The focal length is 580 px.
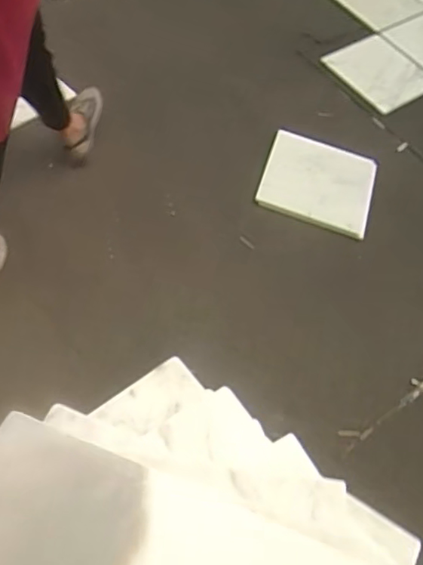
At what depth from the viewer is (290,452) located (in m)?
0.642

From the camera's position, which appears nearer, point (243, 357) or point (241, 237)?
point (243, 357)

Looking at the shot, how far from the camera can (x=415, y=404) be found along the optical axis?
1.308 metres

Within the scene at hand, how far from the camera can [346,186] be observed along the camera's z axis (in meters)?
1.557

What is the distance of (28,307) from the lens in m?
1.356

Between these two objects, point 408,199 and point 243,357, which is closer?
point 243,357

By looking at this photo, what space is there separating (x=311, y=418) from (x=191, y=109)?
1.027m

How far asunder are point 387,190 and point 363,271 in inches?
11.58

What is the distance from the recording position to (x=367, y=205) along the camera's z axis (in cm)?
155.5

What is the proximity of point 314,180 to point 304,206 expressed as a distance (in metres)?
0.083

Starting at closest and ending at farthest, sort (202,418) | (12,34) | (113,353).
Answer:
(202,418) < (12,34) < (113,353)

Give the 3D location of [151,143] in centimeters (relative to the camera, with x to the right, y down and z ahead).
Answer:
(-18.8, -43.3, 179.8)

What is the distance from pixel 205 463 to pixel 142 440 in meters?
0.059

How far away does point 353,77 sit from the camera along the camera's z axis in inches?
69.83

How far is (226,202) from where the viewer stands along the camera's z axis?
1.548 meters

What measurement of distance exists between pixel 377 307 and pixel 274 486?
1037 mm

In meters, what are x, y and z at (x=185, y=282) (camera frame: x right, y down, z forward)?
(-0.067, 0.001, 1.463)

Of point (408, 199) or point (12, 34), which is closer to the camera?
point (12, 34)

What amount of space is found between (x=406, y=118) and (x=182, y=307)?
3.025 feet

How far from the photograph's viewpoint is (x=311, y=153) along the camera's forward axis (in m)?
1.603

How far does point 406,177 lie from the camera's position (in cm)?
166.4

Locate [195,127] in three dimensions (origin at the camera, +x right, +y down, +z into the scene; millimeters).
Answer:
(-50, -478, 1790)

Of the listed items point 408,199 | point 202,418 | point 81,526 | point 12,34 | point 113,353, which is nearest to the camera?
point 81,526
